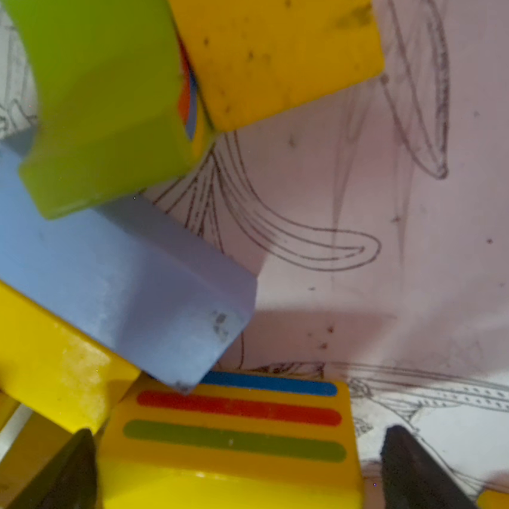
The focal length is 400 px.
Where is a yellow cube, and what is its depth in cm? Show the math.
Position in the image: (230, 467)
Opposite edges: (100, 448), (362, 481)
Apparent size = √((362 - 100)² + (481 - 448)²) = 264 px
True size ≈ 5.7 cm
Distance from the camera = focal length × true size / apparent size = 400 × 5.7 / 264 = 8.6 cm
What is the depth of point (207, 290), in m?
0.084
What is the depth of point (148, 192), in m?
0.094
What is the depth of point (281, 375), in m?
0.110
